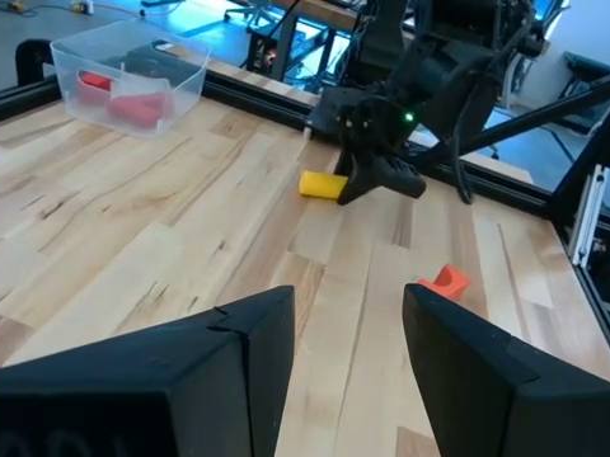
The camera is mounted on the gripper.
Camera-to-point at (76, 174) range? Tell me briefly.
The depth of the point at (76, 174) is 0.432 m.
depth of the point at (209, 284)
Use a full sentence.
From the viewpoint of this photo, the point at (209, 284) is 0.361 m away.
The point at (131, 31) — depth? Use a full sentence.
The point at (131, 31) lies at roughly 0.640 m from the camera.
For this image, determine the depth of the point at (589, 72). Tell me briefly.
The depth at the point at (589, 72) is 3.976 m.
i need the depth for the point at (181, 274)
Use a full sentence.
The range from the camera to the point at (181, 274) is 0.362 m.
Under 0.2 m from the camera, the point at (393, 408)? (Y/N)
N.
